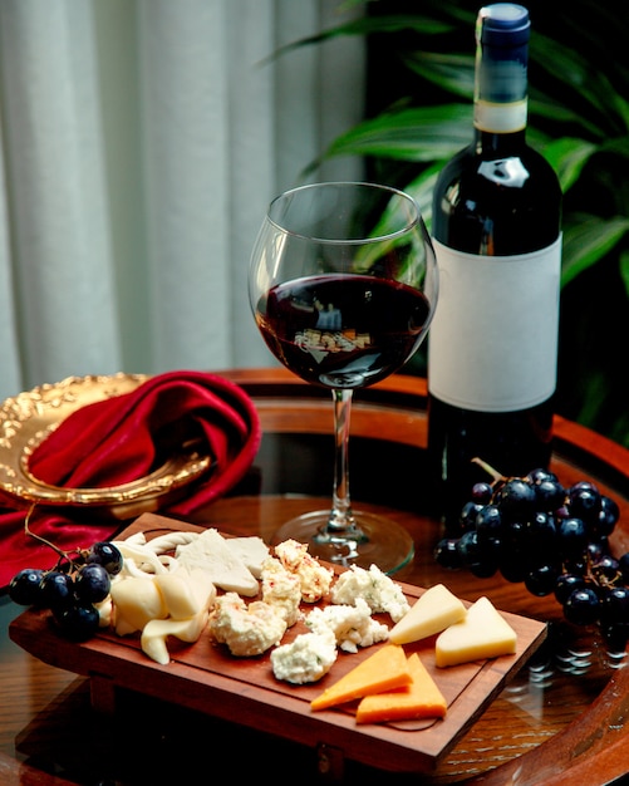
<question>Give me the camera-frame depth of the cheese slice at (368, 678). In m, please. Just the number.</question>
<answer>0.825</answer>
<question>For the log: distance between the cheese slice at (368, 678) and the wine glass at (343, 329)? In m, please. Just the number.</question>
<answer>0.212</answer>
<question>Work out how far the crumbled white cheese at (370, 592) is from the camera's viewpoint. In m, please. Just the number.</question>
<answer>0.893</answer>
